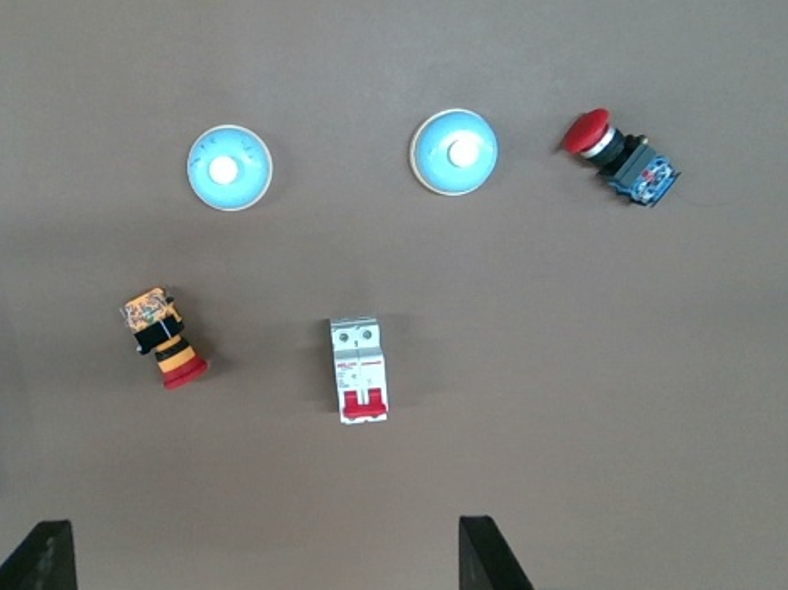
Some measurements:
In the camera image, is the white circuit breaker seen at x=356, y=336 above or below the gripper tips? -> In the camera image, the white circuit breaker seen at x=356, y=336 is above the gripper tips.
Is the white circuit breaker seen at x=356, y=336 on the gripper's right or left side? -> Easy: right.
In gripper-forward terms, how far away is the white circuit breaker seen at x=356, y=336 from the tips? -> About 32.5 cm, forward only.
